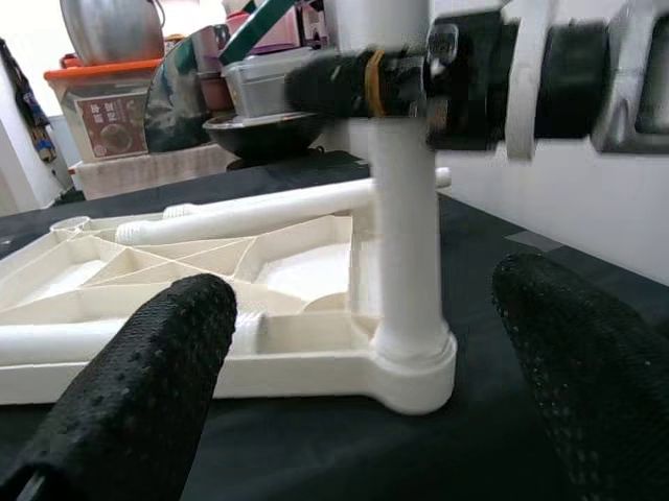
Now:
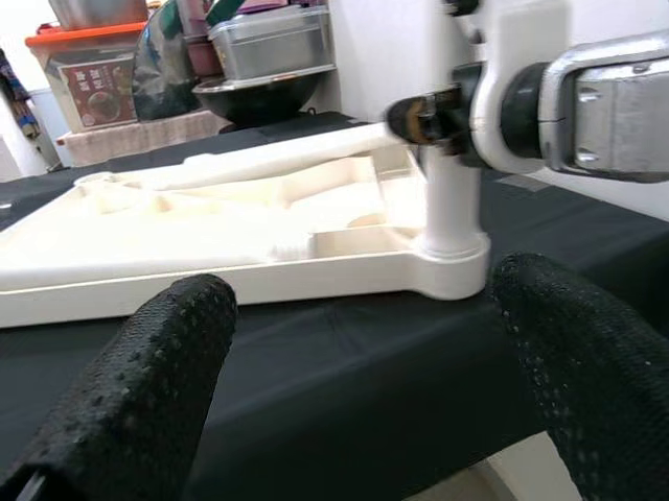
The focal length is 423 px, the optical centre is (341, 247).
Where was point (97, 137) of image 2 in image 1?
[108, 167]
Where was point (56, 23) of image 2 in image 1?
[78, 56]
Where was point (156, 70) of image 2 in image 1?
[168, 104]
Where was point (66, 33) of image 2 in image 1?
[84, 69]
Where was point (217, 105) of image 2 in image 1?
[226, 141]
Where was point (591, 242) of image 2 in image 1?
hidden
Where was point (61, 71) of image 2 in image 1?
[76, 104]
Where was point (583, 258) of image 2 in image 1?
hidden
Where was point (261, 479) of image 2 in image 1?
out of view
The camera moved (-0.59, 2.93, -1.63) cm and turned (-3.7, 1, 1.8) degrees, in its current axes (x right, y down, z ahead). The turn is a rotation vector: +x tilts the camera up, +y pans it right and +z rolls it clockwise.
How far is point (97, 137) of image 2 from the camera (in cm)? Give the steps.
In image 1: (108, 167)
Lens distortion: small
With the camera's turn undone = (108, 167) rotated by (3.7, -1, -1.8) degrees = (92, 145)
Disparity in y = 145 - 137 = 8 px, too small to triangulate
Depth: about 115.1 cm
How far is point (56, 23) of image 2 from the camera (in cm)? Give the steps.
In image 1: (78, 56)
Lens distortion: small
With the camera's turn undone = (78, 56) rotated by (3.7, -1, -1.8) degrees = (52, 29)
Disparity in y = 29 - 23 = 6 px, too small to triangulate
Depth: about 117.1 cm
